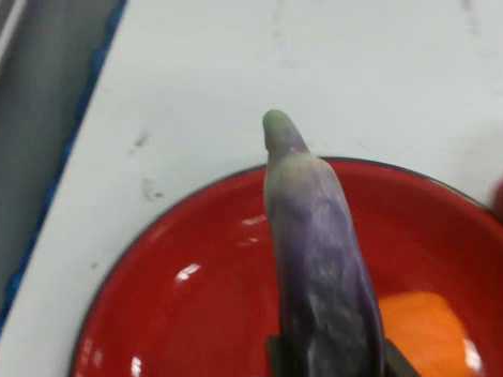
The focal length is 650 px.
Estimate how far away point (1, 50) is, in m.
0.428
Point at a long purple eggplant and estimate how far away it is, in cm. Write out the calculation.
Position in the image: (330, 321)
Edge pixels: (280, 297), (371, 284)
Span in pixels = √((371 - 280)² + (297 - 284)²) = 92 px
Physical span ≈ 2.3 cm
Distance = focal length · physical span / span in pixels = 650 · 2.3 / 92 = 16.2 cm
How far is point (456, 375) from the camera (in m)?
0.276
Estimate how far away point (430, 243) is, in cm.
34.6
